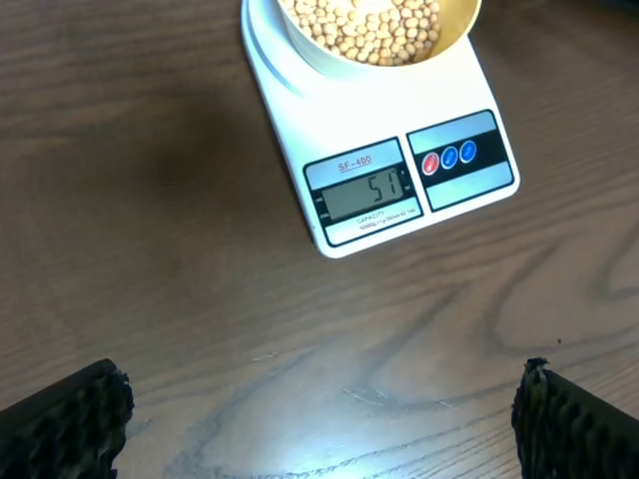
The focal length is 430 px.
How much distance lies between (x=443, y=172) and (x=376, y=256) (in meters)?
0.07

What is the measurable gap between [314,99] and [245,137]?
0.05 metres

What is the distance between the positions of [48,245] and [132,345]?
0.08 m

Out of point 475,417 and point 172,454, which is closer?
point 172,454

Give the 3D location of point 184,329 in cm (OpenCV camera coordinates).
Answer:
(-8.3, 5.5, 26.6)

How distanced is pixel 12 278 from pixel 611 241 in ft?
1.33

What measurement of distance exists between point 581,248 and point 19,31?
413 millimetres

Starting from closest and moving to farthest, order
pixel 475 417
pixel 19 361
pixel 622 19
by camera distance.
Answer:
pixel 19 361, pixel 475 417, pixel 622 19

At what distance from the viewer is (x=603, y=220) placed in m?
0.32

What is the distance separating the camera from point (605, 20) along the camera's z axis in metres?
0.35

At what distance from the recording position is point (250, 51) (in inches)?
10.88

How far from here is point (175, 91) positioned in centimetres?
28.9

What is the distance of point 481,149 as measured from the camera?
0.958 feet

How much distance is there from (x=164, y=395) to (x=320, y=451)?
101mm

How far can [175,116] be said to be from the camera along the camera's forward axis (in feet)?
0.94

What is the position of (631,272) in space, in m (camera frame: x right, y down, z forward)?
(0.233, 0.024, 0.315)

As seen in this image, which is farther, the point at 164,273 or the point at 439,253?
the point at 439,253

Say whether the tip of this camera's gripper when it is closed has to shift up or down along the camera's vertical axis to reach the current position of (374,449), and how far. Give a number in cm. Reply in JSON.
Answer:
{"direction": "down", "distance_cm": 9.8}

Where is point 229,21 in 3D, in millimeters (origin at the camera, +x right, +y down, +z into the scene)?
(-63, -152, 302)

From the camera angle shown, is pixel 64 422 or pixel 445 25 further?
pixel 445 25

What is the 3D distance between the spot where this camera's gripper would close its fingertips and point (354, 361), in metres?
0.19

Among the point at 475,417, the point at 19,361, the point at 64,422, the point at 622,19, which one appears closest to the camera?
the point at 64,422

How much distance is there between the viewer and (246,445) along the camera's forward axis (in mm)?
261

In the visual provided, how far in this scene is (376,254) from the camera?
0.29 metres

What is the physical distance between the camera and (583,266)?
310mm

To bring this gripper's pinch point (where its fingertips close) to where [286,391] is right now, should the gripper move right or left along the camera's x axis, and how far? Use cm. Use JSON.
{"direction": "left", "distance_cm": 2.1}

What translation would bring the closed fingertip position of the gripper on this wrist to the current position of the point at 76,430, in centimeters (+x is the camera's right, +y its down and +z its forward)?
(-4.7, 0.3, -1.3)
